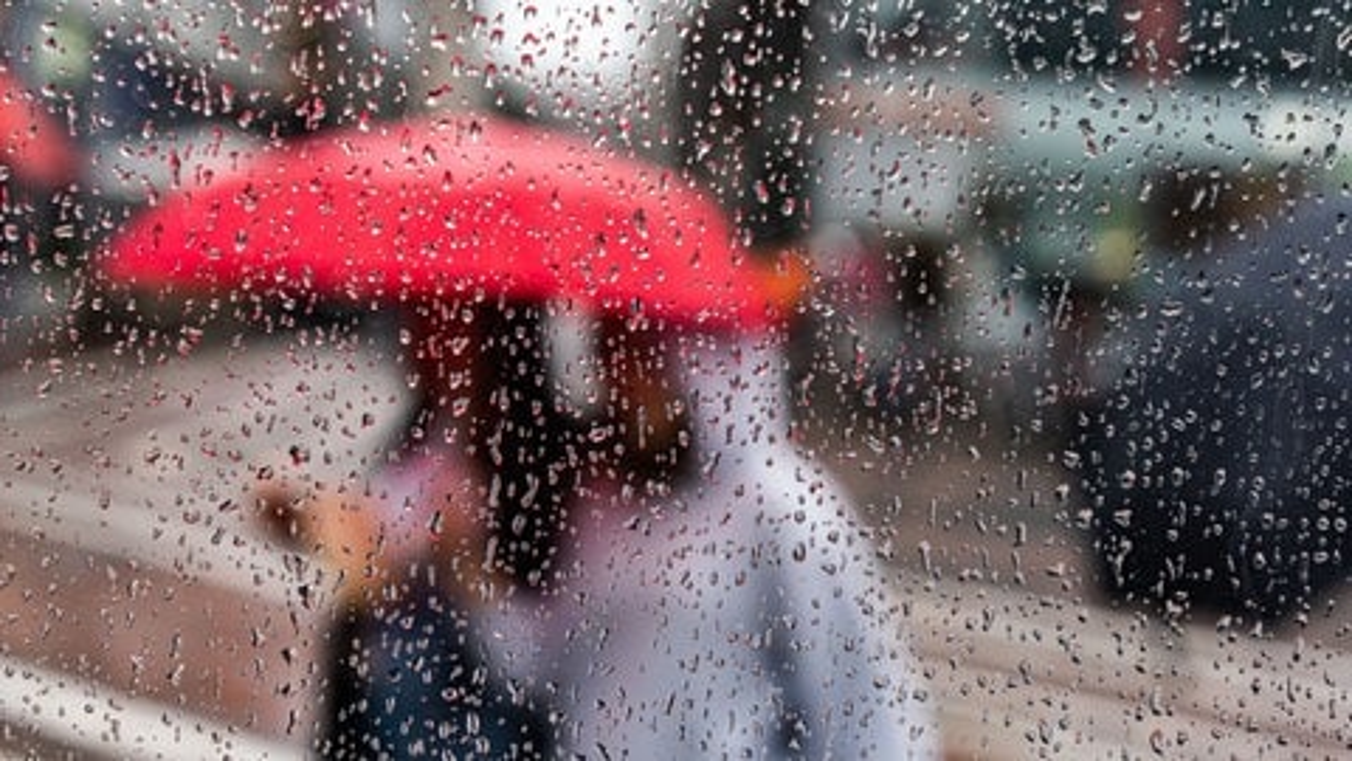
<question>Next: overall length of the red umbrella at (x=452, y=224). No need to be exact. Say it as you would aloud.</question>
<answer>ninety centimetres</answer>
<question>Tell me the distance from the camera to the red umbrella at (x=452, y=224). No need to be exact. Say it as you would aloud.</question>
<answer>three hundred seventy-five centimetres</answer>
